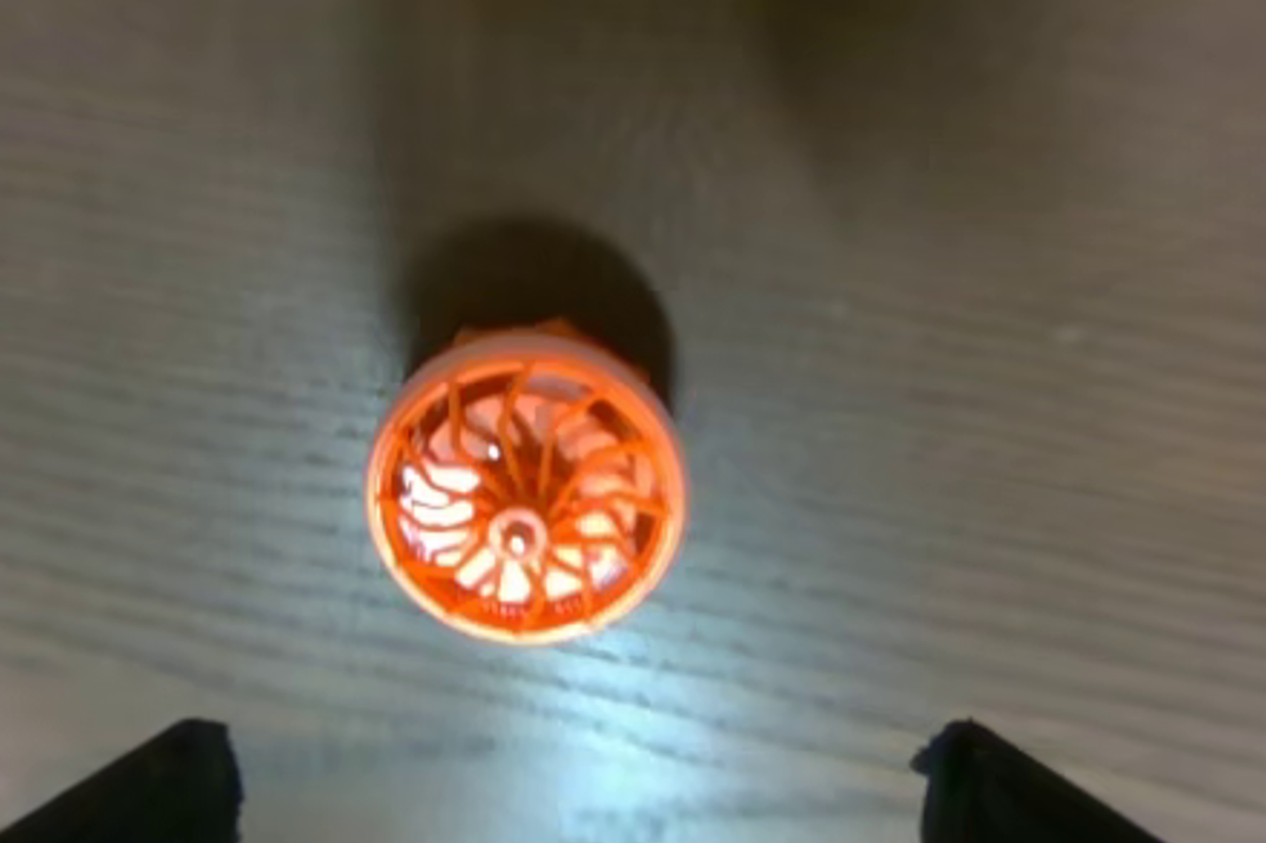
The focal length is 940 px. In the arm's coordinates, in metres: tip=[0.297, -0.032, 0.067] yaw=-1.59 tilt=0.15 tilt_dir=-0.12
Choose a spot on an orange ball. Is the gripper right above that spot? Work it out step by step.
Orange ball: pixel (525, 484)
Where the gripper would land: (553, 558)
Error right in the picture ~ -0.004 m
Error up in the picture ~ 0.012 m
Picture right, in the arm's axes = (cos(yaw), sin(yaw)) = (cos(-1.59), sin(-1.59)) = (-0.019, -1.000)
Picture up, in the arm's axes = (-sin(yaw), cos(yaw)) = (1.000, -0.019)
Move = error right * picture right + error up * picture up = -0.004 * (-0.019, -1.000) + 0.012 * (1.000, -0.019) = (0.012, 0.004) m
Goal = tip + move = (0.297, -0.032) + (0.012, 0.004) = (0.309, -0.028) m
Length of the move = sqrt(0.012**2 + 0.004**2) = 0.013 m
Lined up (within 0.02 m)? 0.013 < 0.02, so yes
